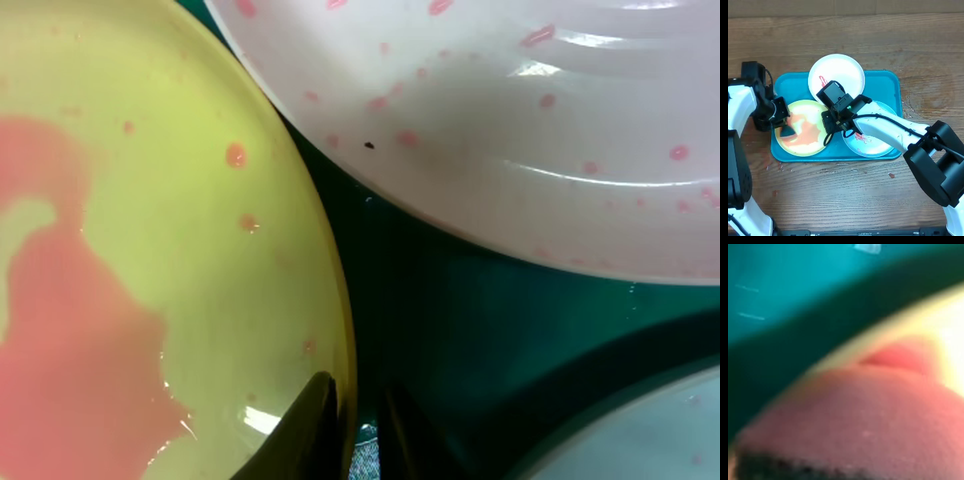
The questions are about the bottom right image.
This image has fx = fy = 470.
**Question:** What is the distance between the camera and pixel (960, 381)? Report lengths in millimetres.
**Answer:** Roughly 110 millimetres

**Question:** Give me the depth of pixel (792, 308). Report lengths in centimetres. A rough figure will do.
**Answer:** Roughly 10 centimetres

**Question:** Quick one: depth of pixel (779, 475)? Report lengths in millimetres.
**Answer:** Roughly 74 millimetres

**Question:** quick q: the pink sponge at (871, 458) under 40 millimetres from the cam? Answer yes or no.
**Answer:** No

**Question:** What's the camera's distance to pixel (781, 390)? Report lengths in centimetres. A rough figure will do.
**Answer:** Roughly 10 centimetres

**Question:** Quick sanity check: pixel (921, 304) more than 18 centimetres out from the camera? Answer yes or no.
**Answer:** No

